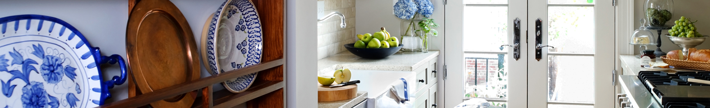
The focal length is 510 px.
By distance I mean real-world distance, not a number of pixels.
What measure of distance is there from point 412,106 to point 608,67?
156cm

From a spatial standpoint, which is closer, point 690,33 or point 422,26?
point 690,33

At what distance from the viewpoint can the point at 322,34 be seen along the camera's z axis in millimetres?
2975

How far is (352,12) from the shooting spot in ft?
11.8

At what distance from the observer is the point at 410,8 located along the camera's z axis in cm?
330

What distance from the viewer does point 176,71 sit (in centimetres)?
98

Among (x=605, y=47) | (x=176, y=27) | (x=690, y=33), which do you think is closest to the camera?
(x=176, y=27)

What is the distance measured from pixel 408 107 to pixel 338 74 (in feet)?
1.92

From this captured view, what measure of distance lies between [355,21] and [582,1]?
152 centimetres

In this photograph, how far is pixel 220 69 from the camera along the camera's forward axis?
112 cm

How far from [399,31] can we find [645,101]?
208 cm

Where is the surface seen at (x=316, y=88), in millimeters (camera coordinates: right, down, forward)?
(-104, 93, 1375)

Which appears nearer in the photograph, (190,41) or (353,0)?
(190,41)

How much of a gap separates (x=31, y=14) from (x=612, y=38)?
10.9 feet

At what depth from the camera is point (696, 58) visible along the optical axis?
2328 millimetres

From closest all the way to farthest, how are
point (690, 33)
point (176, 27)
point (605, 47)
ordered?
point (176, 27)
point (690, 33)
point (605, 47)

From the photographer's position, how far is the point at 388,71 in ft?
8.85

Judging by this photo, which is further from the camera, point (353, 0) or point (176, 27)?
point (353, 0)

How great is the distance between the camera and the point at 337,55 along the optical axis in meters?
3.19

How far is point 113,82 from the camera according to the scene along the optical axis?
83 cm

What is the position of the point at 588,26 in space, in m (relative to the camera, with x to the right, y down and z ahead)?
(1.53, -0.18, 3.33)

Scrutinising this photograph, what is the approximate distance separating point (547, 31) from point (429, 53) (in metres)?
0.81

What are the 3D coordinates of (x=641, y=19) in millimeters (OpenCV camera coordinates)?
(1730, -211, 3078)
